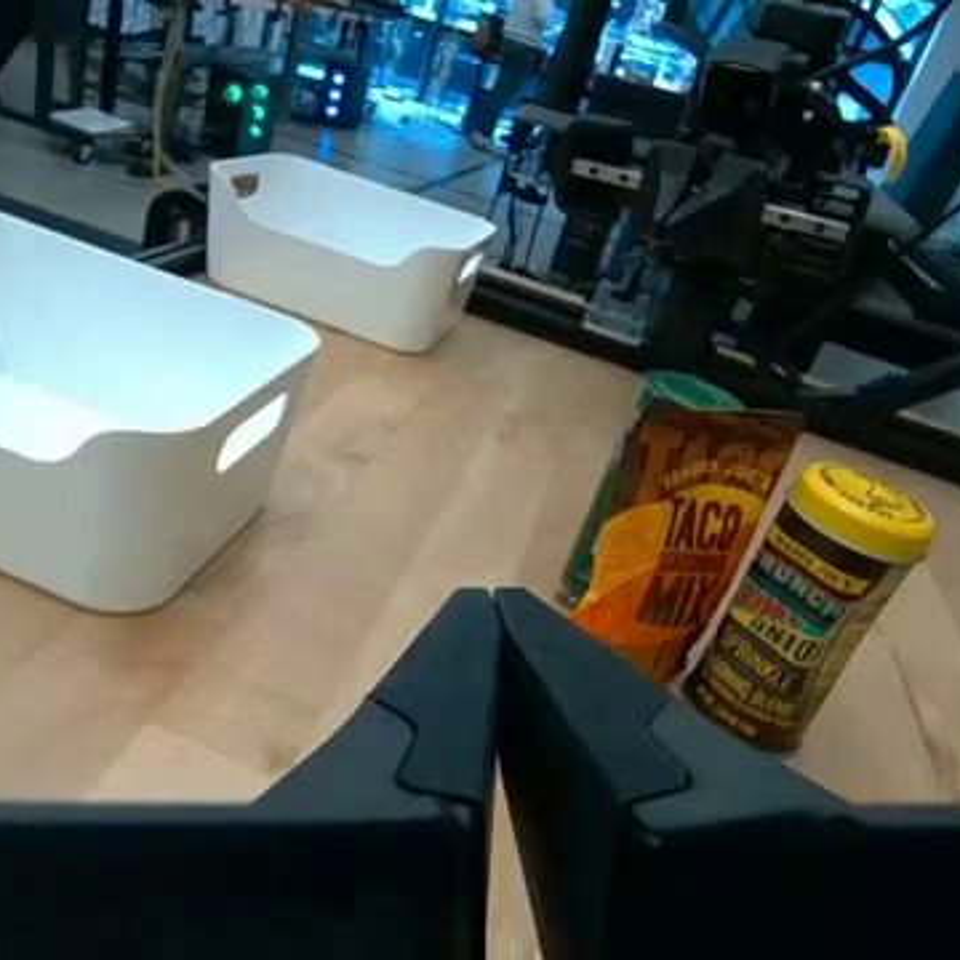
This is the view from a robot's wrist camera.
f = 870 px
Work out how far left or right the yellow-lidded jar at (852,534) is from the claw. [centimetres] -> Right: 13.9 centimetres
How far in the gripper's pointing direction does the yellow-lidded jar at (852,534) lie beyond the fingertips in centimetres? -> 17.0 centimetres
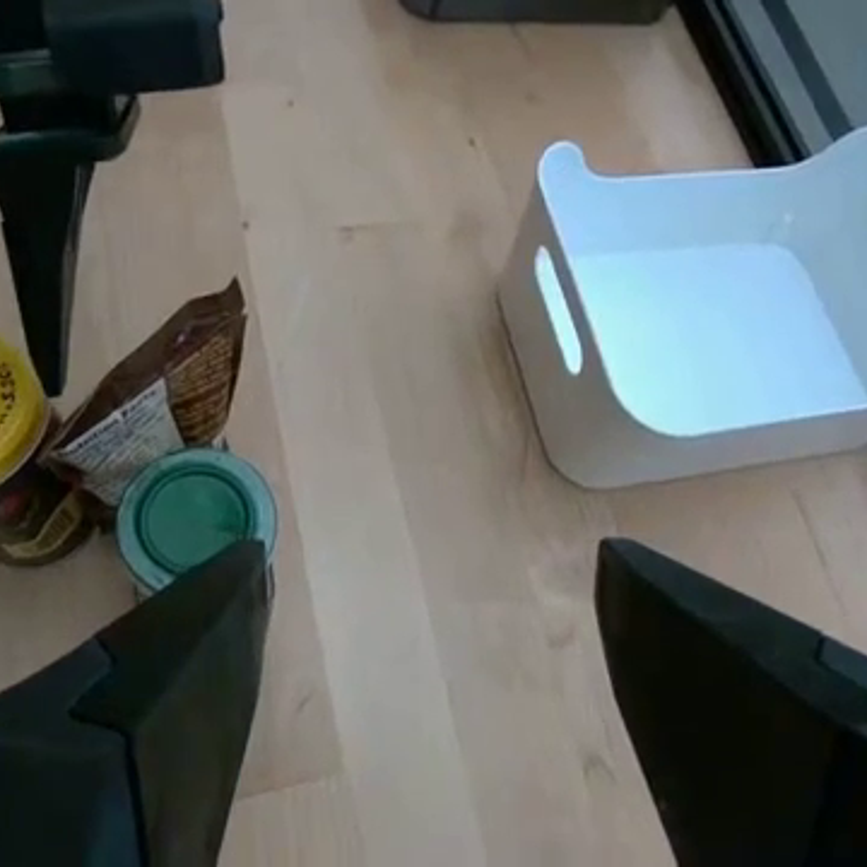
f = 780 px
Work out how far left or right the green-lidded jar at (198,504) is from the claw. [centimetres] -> Left: 5.5 centimetres
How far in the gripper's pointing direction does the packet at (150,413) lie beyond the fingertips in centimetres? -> 12.8 centimetres
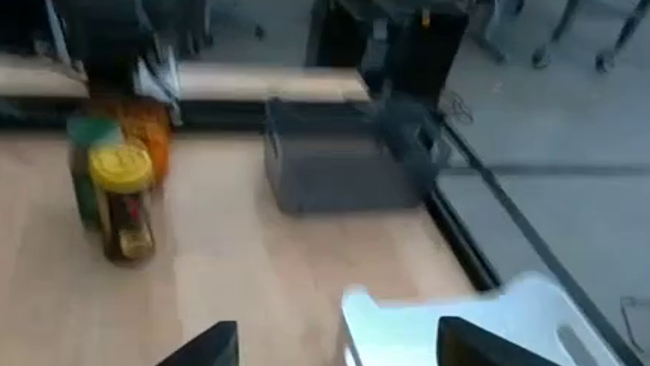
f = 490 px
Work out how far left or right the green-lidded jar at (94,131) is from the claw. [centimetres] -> Left: 17.7 centimetres
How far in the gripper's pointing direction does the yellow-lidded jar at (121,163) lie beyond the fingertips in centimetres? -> 30.1 centimetres
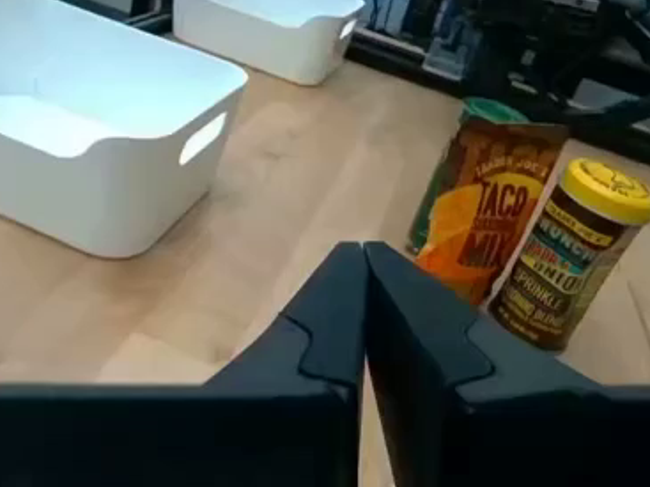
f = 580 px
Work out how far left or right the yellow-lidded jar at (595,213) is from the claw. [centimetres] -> Right: 13.7 centimetres
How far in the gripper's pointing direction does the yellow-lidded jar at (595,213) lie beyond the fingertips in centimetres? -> 17.0 centimetres
